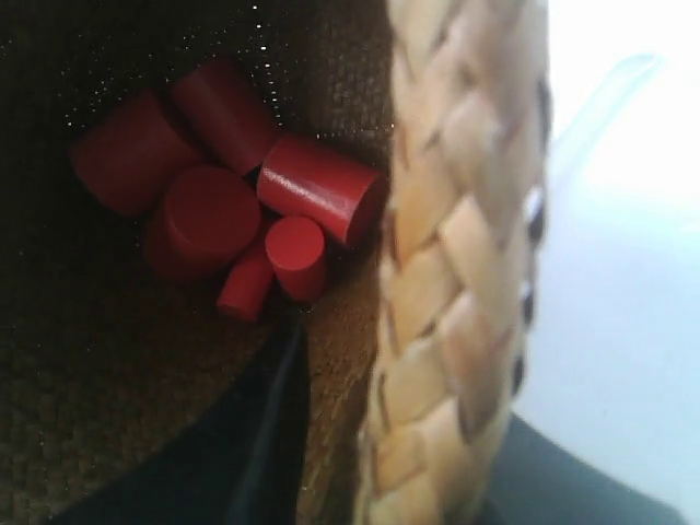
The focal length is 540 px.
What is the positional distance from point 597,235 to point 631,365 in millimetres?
75

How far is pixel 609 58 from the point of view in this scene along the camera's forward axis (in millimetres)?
348

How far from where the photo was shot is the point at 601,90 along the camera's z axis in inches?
13.51

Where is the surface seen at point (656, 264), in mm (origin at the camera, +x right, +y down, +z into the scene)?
(177, 15, 313)

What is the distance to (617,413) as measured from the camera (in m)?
0.29

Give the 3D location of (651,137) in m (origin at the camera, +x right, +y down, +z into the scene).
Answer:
(0.185, -0.062, 0.332)

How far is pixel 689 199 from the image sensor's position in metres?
0.32

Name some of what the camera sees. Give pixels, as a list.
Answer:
- braid (459, 219)

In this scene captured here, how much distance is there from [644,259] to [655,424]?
9.1 centimetres

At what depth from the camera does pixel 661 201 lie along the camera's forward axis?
322mm

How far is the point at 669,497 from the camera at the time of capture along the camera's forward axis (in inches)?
11.06

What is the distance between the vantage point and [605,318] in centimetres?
30.8

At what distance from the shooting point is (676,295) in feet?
1.01

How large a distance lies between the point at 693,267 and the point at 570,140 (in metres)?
0.10

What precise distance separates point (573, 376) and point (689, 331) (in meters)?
0.07
